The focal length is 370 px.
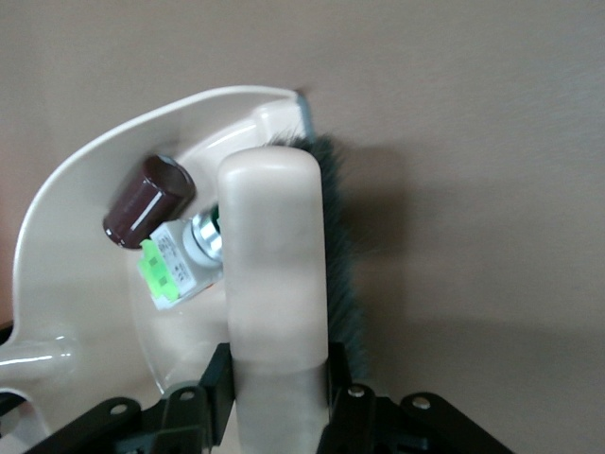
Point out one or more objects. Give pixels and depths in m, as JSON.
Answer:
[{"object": "dark brown cylinder", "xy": [146, 201], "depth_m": 0.186}, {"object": "beige brush", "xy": [274, 245], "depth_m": 0.130}]

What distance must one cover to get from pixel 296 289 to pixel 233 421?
0.270 feet

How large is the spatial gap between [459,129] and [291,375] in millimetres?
114

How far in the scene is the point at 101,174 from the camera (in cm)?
18.9

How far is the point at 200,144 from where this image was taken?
0.645 ft

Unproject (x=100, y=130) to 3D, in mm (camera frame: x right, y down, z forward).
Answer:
(-139, -67, 247)

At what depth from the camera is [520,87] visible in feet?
0.427

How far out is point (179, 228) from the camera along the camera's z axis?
0.186m

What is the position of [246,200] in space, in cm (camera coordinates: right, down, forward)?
(-2.0, -1.0, 12.8)

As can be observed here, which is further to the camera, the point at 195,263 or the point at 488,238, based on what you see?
the point at 195,263

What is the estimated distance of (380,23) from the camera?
14.9cm

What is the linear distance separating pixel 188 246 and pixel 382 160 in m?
0.103

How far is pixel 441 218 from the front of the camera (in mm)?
151

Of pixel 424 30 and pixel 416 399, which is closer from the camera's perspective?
pixel 416 399

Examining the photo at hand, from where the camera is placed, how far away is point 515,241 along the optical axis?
13.9 cm

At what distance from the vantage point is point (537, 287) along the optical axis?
0.453 ft

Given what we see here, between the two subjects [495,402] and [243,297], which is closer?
[243,297]

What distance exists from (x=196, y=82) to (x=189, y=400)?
0.528 feet
